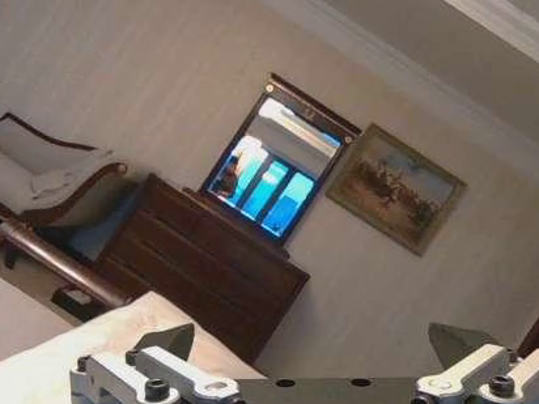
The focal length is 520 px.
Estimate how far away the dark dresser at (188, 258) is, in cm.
311.7
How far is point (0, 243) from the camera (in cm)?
163.9
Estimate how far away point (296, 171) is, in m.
3.566
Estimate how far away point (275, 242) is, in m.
3.563
